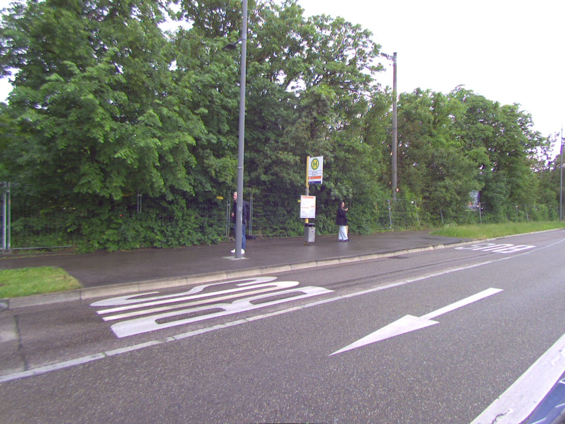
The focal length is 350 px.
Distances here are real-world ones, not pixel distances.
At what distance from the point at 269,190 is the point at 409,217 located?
38.4 feet

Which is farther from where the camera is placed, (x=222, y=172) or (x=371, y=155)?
(x=371, y=155)

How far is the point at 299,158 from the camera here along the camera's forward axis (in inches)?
653

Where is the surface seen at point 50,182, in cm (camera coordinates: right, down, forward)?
(-665, -82, 1017)

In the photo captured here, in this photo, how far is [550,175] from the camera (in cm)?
4679

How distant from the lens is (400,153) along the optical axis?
85.3 feet

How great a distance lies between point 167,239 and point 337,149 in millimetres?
9286

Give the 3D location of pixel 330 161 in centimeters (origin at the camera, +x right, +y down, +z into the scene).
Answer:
(238, -242, 1732)

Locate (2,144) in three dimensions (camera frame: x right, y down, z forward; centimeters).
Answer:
(-938, -217, 1191)

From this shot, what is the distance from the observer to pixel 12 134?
11061mm

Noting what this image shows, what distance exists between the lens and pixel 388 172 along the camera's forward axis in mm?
28440

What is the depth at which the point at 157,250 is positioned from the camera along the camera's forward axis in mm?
11544

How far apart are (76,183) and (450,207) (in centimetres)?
2462

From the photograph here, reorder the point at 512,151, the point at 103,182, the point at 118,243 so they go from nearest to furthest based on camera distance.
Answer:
the point at 103,182 → the point at 118,243 → the point at 512,151

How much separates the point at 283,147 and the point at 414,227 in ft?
37.7

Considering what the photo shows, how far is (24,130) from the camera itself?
35.5 feet

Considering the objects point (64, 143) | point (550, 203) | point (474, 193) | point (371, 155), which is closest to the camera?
point (64, 143)

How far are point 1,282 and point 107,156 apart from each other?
4194 millimetres

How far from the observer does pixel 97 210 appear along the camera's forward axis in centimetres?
1104

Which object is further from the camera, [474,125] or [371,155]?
[474,125]

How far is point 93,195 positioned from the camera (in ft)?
37.9

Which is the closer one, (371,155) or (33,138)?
(33,138)

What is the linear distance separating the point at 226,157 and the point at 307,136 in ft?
13.7
